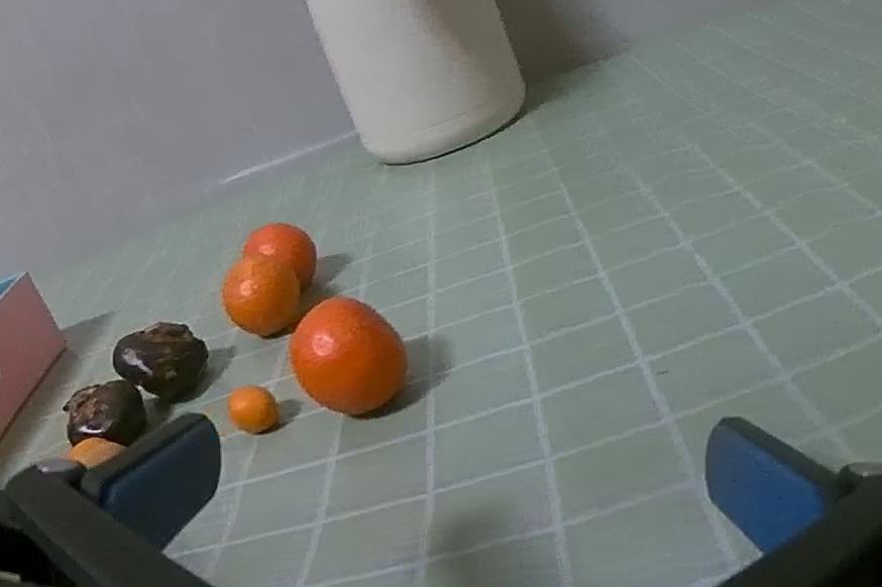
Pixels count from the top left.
Q: Which way should the wrist camera pan, left or right, to bring the tiny orange fruit at pixel 257,290 to the middle of the image? Format: JSON
A: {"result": "left"}
Q: In standard image coordinates, is the x value of the tiny orange fruit at pixel 257,290 less than half the image width? Format: JSON
A: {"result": "yes"}
